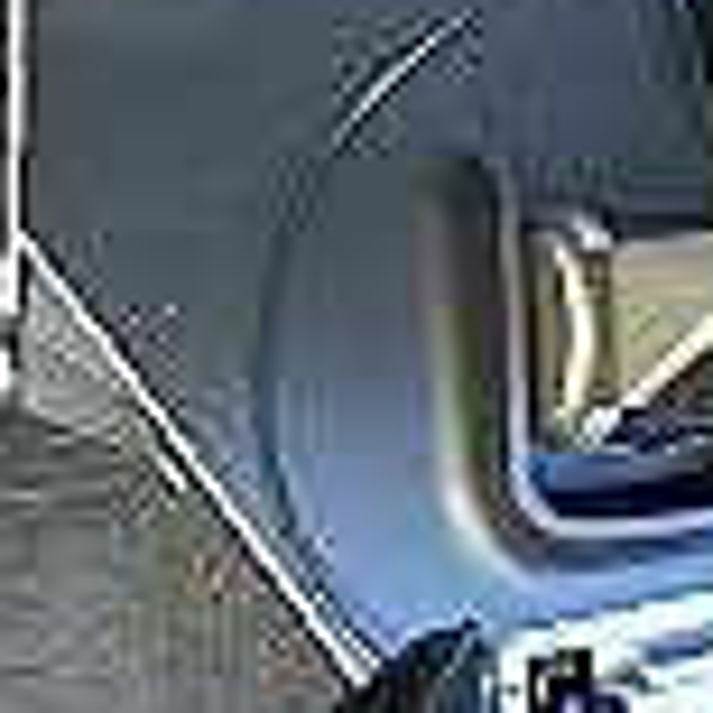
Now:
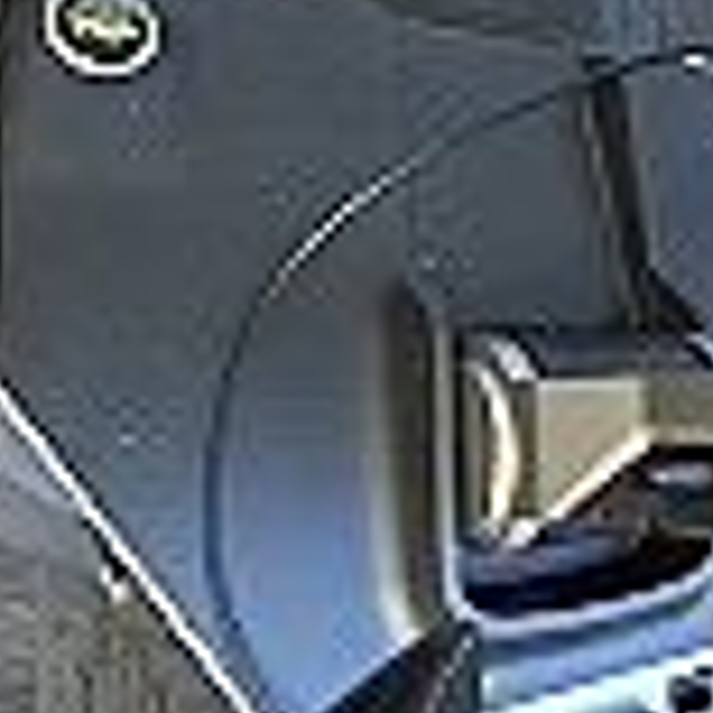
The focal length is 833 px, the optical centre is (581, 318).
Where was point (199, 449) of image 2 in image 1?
[248, 324]
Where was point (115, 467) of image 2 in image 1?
[162, 340]
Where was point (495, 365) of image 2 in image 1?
[568, 235]
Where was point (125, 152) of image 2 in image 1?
[165, 0]
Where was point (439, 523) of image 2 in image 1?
[509, 419]
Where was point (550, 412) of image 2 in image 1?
[631, 280]
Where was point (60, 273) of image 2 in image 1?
[97, 128]
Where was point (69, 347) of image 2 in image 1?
[108, 209]
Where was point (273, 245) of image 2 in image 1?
[327, 106]
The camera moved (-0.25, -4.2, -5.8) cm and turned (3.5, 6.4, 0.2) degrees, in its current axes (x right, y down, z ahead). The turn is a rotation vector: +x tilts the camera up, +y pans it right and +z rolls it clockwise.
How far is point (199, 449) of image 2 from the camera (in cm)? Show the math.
Same point in image 1: (248, 324)
Lens distortion: small
Without the rotation = (248, 324) rotated by (-3.5, -6.4, -0.2) degrees = (134, 378)
Disparity in y = 378 - 449 = -71 px
Pixels from centre = 378 - 318 = 60 px
Depth = (focal length × move down - pixels from centre × move ahead) / disparity = (833 × (-4.2) - 60 × (-5.8)) / (-71) = (-3498.6 - (-348)) / (-71) = -3150.6 / (-71) = 44.4 cm
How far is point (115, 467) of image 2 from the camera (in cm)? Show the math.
Same point in image 1: (162, 340)
Lens distortion: small
Without the rotation = (162, 340) rotated by (-3.5, -6.4, -0.2) degrees = (36, 396)
Disparity in x = 36 - 115 = -79 px
Pixels from centre = 36 - 581 = -545 px
Depth = (focal length × move right - pixels from centre × move ahead) / disparity = (833 × (-0.25) - (-545) × (-5.8)) / (-79) = (-208.25 - 3161) / (-79) = -3369.25 / (-79) = 42.6 cm
